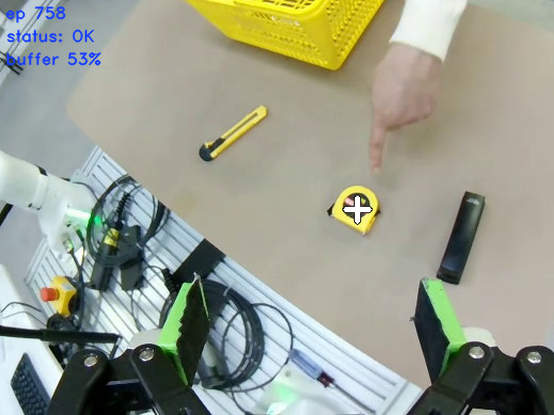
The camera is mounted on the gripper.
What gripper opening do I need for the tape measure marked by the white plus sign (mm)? 62 millimeters
